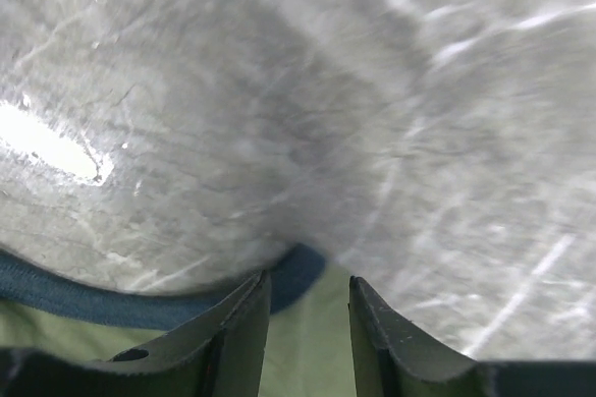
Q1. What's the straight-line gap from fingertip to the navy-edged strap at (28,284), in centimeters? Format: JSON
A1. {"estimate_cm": 11.0}

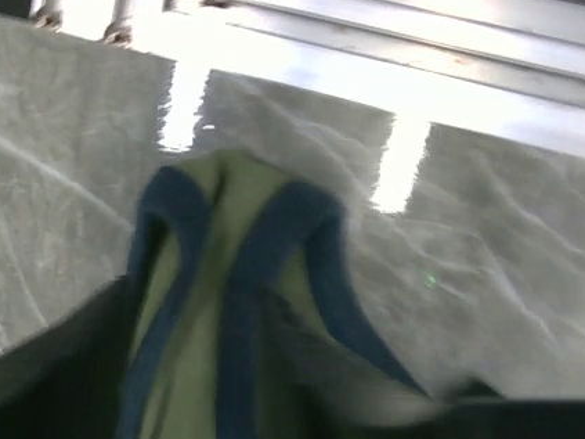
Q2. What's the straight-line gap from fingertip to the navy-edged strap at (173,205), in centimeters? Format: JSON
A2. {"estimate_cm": 3.1}

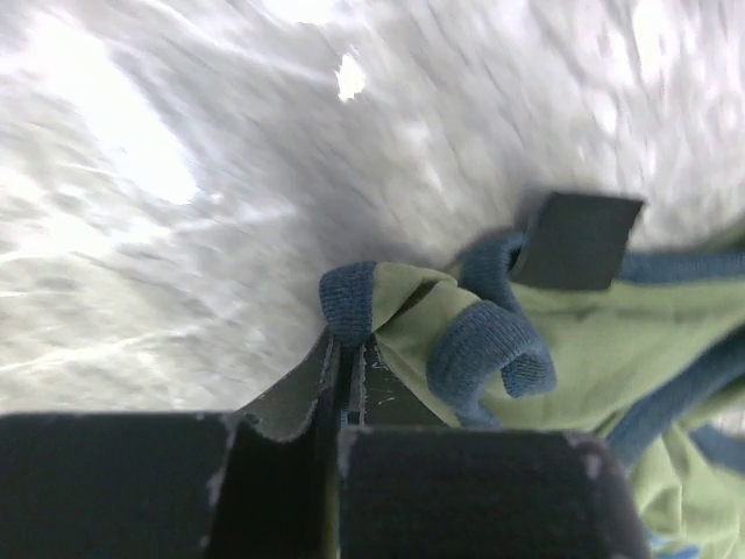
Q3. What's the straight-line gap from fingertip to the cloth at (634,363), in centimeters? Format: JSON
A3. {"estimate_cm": 10.6}

